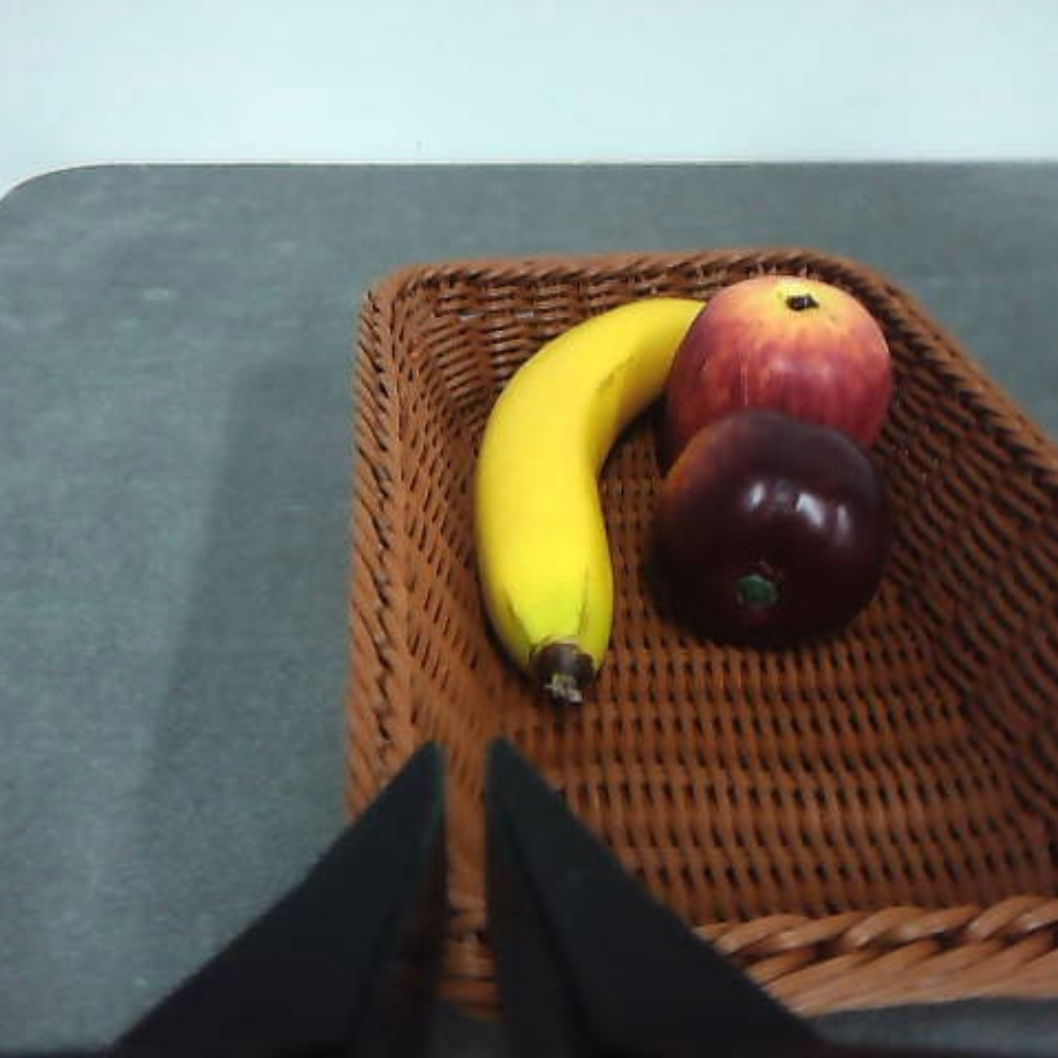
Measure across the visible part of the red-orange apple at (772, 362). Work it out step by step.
True size ≈ 6.6 cm
Endpoints: (673, 366), (891, 358)
Size in pixels = sqrt((891 - 673)^2 + (366 - 358)^2) = 218 px
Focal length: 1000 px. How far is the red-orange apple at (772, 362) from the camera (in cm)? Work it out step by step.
Depth = focal length * true size / size in pixels = 1000 * 6.6 / 218 = 30.3 cm
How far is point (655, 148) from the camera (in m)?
0.683
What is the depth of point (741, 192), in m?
0.647
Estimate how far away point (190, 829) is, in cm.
25.1
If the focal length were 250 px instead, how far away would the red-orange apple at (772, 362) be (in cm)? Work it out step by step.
Depth = focal length * true size / size in pixels = 250 * 6.6 / 218 = 7.6 cm
